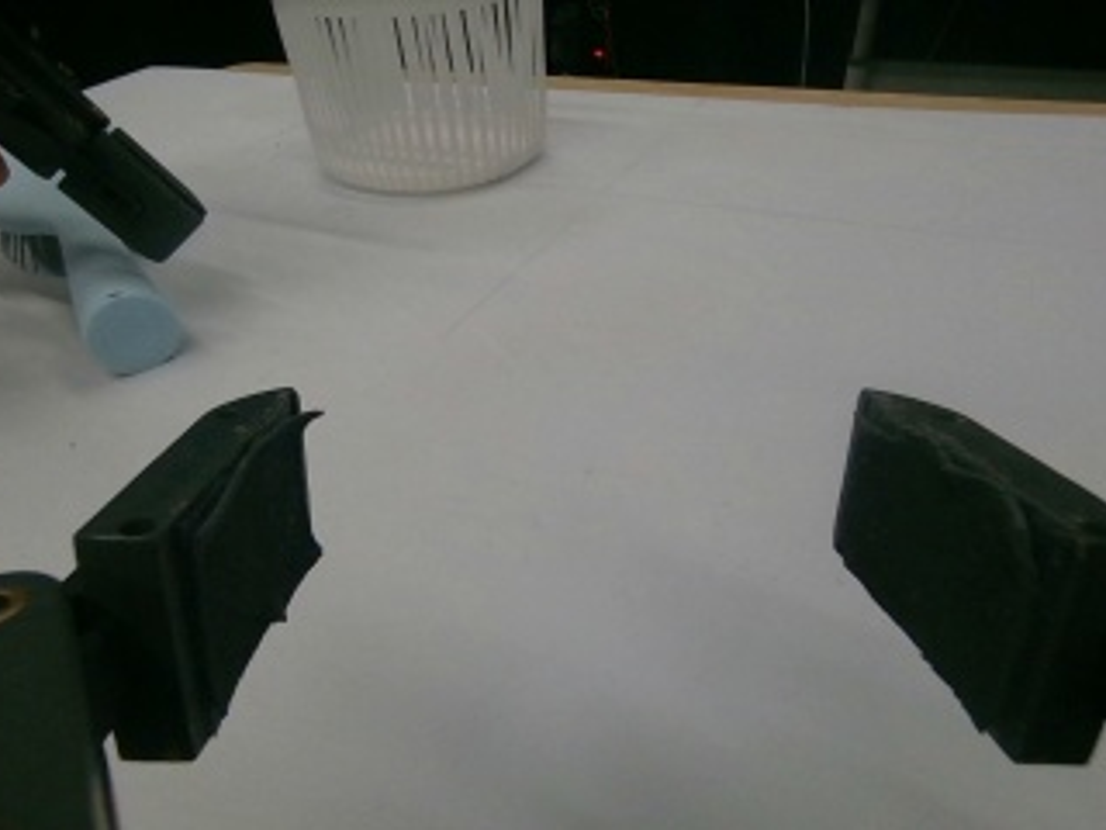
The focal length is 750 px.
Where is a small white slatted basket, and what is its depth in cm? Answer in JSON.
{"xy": [419, 70], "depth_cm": 32.7}
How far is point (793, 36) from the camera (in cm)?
145.7
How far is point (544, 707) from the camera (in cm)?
15.1
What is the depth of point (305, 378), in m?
0.251
